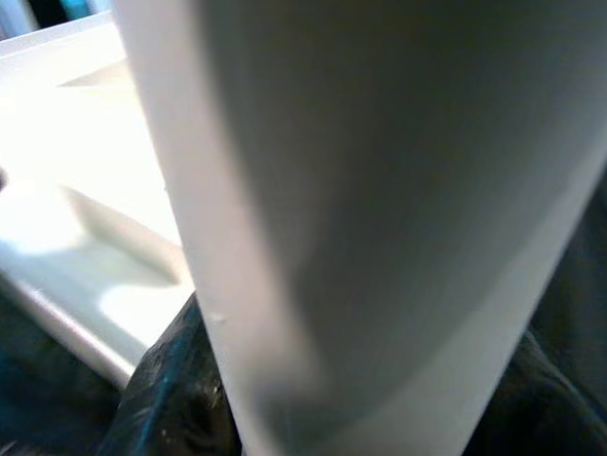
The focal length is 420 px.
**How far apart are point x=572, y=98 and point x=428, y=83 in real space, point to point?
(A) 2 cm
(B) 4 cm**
A

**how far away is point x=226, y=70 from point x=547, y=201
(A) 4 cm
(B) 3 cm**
A

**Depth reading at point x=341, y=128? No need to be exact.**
5 cm

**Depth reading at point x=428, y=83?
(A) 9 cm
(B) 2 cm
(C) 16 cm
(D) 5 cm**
D

